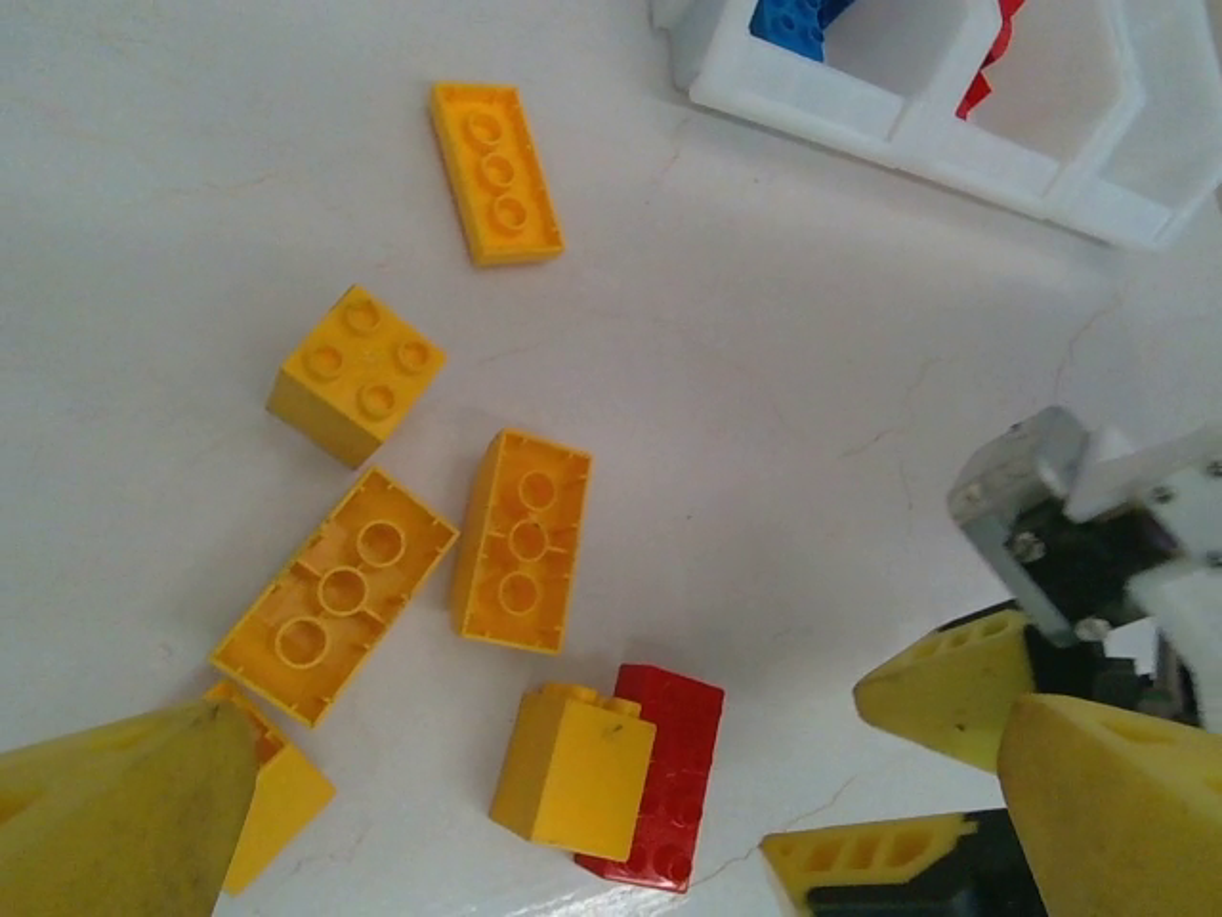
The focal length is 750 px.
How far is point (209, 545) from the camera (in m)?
0.203
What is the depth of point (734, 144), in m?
0.339
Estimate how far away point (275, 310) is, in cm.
22.5
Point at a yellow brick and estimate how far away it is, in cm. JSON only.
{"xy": [569, 788], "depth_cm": 20.8}
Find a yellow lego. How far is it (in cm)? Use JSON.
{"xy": [354, 377], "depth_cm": 19.5}
